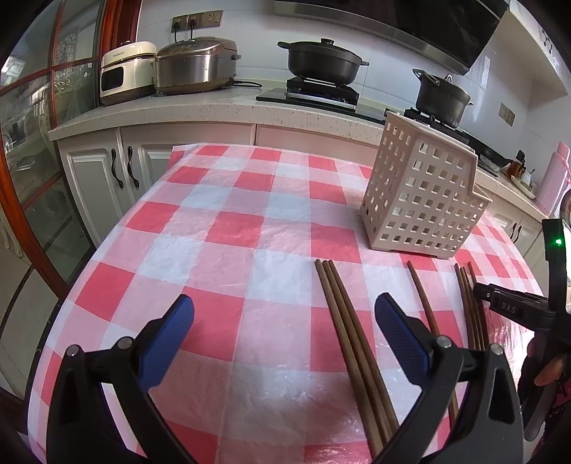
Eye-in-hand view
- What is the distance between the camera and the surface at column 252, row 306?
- 175 millimeters
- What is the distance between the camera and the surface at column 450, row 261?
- 249 millimeters
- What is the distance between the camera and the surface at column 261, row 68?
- 777 millimeters
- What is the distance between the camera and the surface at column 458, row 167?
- 162 millimeters
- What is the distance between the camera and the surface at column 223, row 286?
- 185 millimeters
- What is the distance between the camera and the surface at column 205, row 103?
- 381 millimeters
